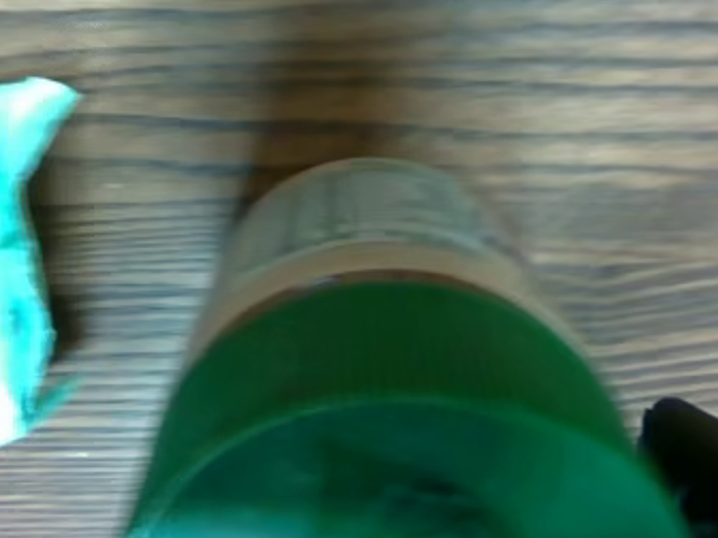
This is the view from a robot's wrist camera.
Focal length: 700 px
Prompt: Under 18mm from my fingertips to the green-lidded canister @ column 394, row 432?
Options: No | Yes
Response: No

